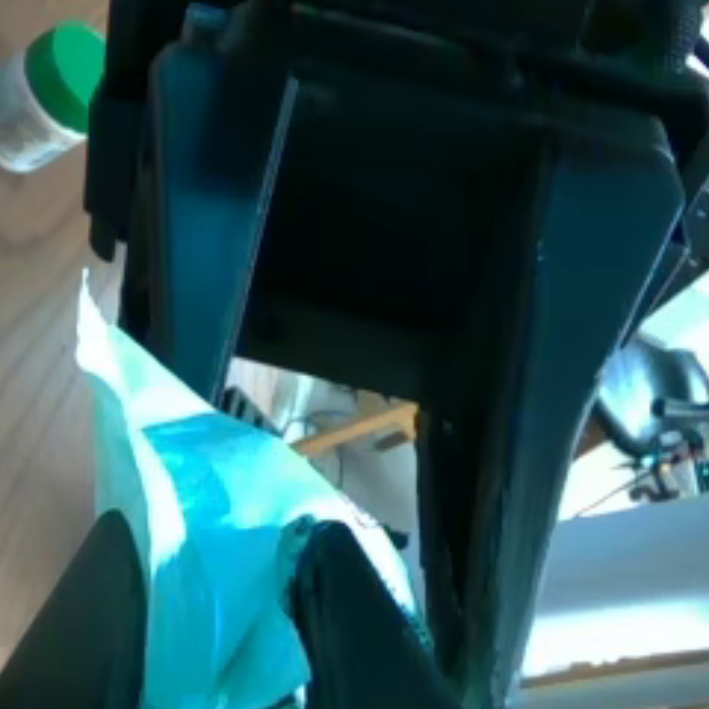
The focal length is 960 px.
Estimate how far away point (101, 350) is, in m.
0.09
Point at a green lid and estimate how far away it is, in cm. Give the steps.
Position in the image: (63, 60)
Endpoints: (50, 115), (75, 20)
Size in pixels = √((75 − 50)² + (115 − 20)²) = 98 px
Actual size ≈ 6.0 cm
Depth = focal length × actual size ÷ size in pixels = 960 × 6.0 ÷ 98 = 58.8 cm
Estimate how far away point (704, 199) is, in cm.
24.2
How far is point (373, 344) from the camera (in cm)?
17.1
